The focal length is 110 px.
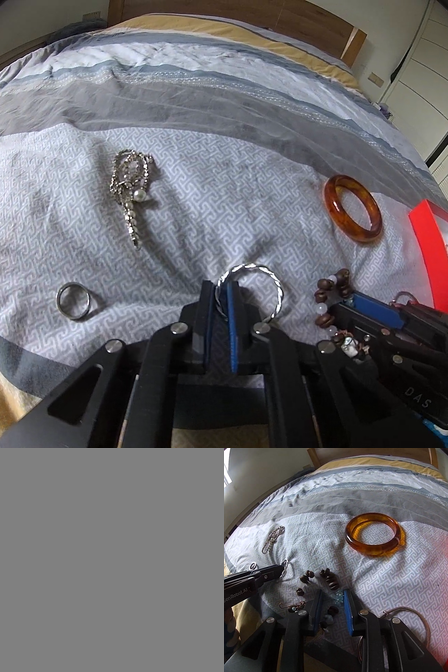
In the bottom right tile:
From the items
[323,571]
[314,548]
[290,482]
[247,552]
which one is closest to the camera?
[323,571]

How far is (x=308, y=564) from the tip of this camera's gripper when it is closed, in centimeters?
4.9

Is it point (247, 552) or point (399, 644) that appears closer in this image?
point (399, 644)

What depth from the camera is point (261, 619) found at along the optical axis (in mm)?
98

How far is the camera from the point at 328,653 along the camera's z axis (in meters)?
0.07

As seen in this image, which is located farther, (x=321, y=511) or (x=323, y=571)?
(x=321, y=511)

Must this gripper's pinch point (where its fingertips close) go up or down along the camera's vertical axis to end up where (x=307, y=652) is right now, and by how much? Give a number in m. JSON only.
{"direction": "down", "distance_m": 0.044}

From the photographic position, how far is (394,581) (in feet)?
0.29

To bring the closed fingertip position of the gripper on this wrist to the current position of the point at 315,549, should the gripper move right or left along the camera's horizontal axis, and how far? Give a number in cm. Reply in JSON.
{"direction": "left", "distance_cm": 2.4}

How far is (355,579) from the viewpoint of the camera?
10.3 cm

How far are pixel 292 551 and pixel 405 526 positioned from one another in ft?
0.56

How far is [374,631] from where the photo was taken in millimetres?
53

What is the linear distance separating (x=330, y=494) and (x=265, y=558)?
23.3cm

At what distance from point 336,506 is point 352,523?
66 millimetres

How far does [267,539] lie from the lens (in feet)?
0.66

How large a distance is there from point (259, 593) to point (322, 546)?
0.388 ft

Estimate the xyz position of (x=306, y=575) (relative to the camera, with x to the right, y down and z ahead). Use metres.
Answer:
(-0.033, 0.017, 0.116)

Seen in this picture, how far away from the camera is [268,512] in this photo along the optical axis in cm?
38.6

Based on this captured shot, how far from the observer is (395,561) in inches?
3.95

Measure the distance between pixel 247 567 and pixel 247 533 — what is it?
290 millimetres

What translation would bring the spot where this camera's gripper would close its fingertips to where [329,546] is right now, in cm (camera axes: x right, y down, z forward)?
(-0.6, -6.1, 1.0)

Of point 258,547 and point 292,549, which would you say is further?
point 258,547

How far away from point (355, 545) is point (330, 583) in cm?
5.3

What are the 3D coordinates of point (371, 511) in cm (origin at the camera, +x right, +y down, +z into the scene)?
(6.1, -8.2, 15.9)

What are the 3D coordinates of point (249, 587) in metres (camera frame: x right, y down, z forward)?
(-0.090, 0.027, 0.080)

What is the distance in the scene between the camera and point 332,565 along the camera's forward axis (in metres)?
0.12

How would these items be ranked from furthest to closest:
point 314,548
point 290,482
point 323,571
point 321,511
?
point 290,482, point 321,511, point 314,548, point 323,571
